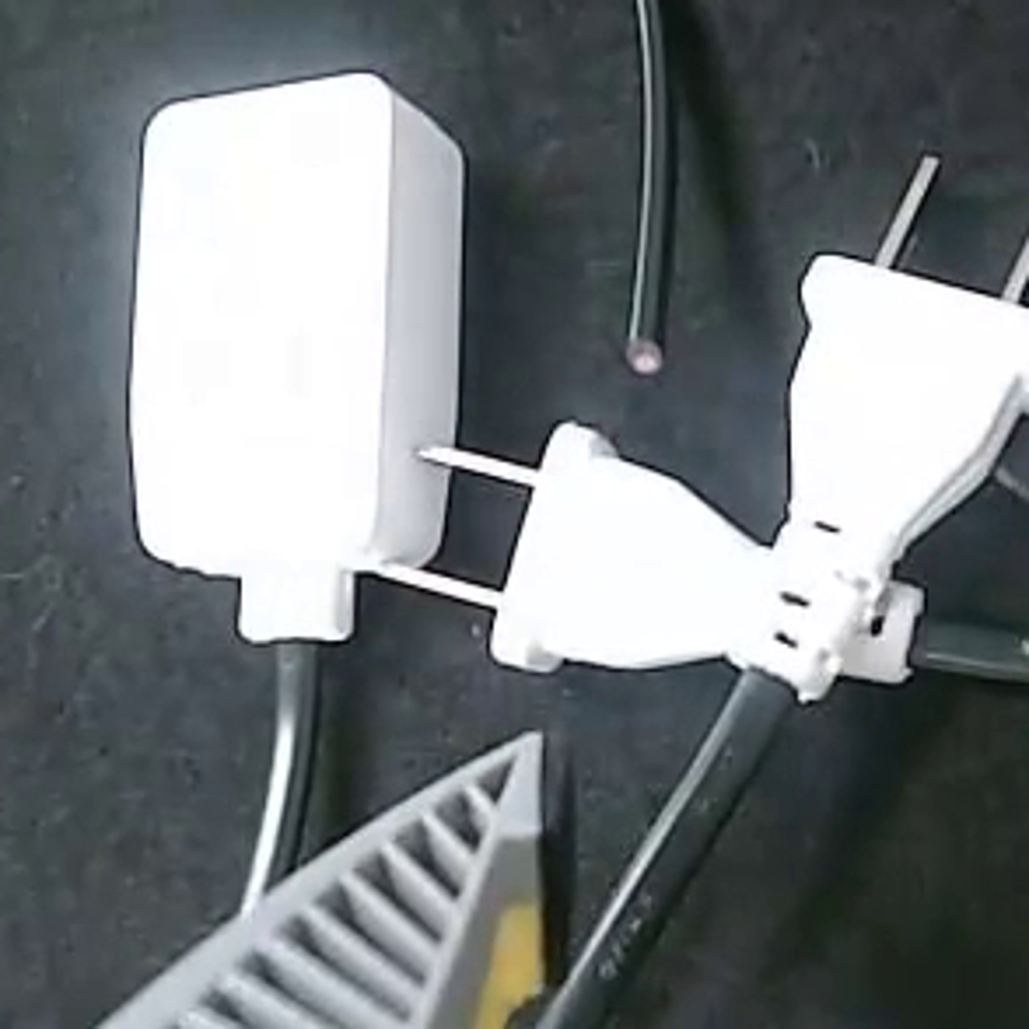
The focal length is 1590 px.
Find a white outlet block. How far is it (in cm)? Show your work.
Position in the image: (302, 334)
Opposite edges: (286, 639), (303, 83)
Apparent size = sqrt((303 - 286)**2 + (639 - 83)**2) = 556 px
Physical size ~ 5.7 cm
Depth = focal length * physical size / apparent size = 1590 * 5.7 / 556 = 16.3 cm
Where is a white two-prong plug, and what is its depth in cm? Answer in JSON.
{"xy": [642, 554], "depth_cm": 14.4}
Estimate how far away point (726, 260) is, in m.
0.167
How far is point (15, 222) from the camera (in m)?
0.200
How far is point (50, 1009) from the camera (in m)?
0.175
